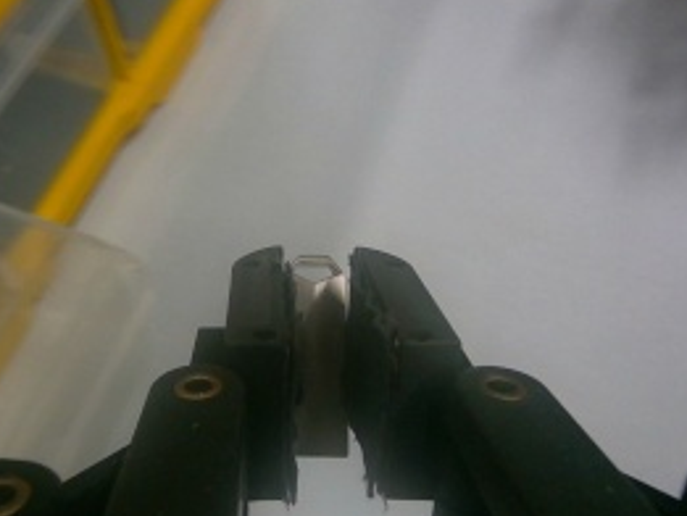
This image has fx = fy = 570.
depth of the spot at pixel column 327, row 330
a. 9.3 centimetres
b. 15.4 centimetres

a

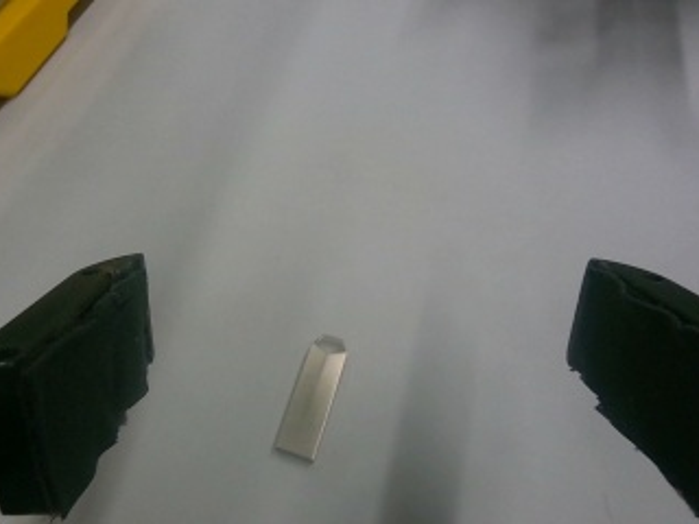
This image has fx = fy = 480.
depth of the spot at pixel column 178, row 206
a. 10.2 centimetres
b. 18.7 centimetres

b

